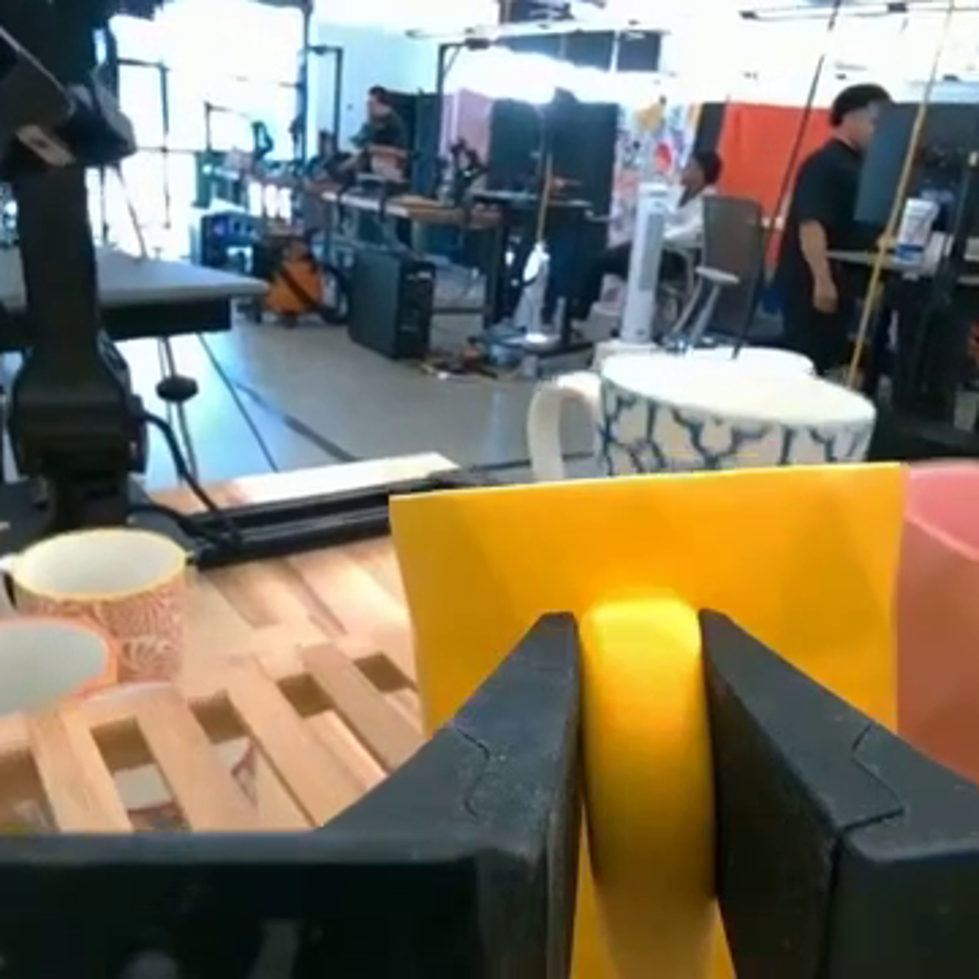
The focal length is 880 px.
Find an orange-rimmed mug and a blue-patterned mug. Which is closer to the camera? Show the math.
Orange-rimmed mug: at (4, 667), depth ≈ 39.1 cm
Blue-patterned mug: at (692, 411), depth ≈ 24.1 cm
Compare the depths: 24.1 < 39.1
Answer: blue-patterned mug
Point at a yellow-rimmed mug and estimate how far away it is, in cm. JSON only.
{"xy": [101, 575], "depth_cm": 47.1}
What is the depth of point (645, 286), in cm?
488.6
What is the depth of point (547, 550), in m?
0.12
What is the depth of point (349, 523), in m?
0.79
